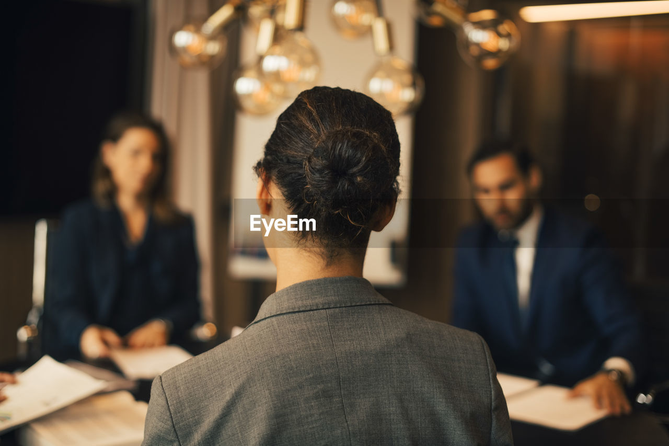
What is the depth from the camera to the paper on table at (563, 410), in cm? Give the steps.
Edges: (508, 398), (602, 418)
True span parallel to the image plane ≈ 24.4 cm
Span in pixels = √((602 - 508)² + (418 - 398)²) = 96 px
Focal length ≈ 670 px
Distance from the camera = focal length · true span / span in pixels = 670 · 24.4 / 96 = 170.3 cm
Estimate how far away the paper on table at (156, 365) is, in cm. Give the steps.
Edges: (113, 361), (193, 356)
True span parallel to the image plane ≈ 24.2 cm
Span in pixels = √((193 - 113)² + (361 - 356)²) = 80 px
Distance from the camera = focal length · true span / span in pixels = 670 · 24.2 / 80 = 202.7 cm
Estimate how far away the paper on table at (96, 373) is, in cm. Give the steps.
Edges: (64, 363), (133, 388)
True span parallel to the image plane ≈ 20.1 cm
Span in pixels = √((133 - 64)² + (388 - 363)²) = 73 px
Distance from the camera = focal length · true span / span in pixels = 670 · 20.1 / 73 = 184.5 cm
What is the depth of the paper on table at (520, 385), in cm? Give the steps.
Edges: (496, 377), (539, 385)
True span parallel to the image plane ≈ 12.3 cm
Span in pixels = √((539 - 496)² + (385 - 377)²) = 44 px
Distance from the camera = focal length · true span / span in pixels = 670 · 12.3 / 44 = 187.3 cm
